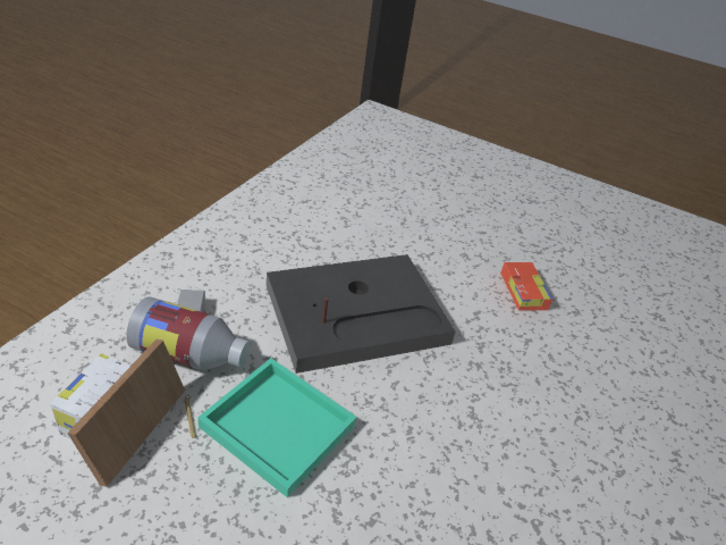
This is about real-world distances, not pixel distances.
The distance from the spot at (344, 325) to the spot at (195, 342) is 18.3 cm.
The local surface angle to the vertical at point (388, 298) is 90 deg.
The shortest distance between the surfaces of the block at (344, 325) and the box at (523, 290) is 12.1 cm.
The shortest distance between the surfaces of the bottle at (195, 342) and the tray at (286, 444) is 1.4 cm.
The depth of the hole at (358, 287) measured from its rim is 1.5 cm.
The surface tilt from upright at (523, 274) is 90 deg.
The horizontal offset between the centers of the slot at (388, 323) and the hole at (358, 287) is 7.2 cm.
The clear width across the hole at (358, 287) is 2.7 cm.
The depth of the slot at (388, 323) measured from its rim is 0.6 cm.
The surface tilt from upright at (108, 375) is 90 deg.
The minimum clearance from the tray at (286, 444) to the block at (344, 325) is 1.3 cm.
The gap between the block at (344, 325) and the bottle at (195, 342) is 4.8 cm.
